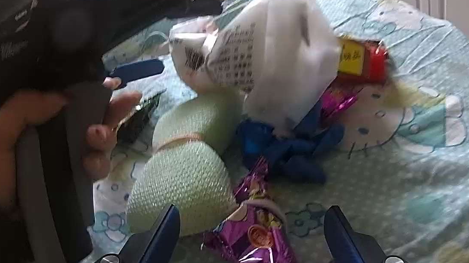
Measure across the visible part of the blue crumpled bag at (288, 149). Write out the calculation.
True span ≈ 7.2 cm
Endpoints: (242, 162), (342, 136)
Span in the image = √((342 − 242)² + (162 − 136)²) = 103 px
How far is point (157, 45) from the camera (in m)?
0.424
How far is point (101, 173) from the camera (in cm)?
13.3
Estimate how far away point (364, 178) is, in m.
0.152
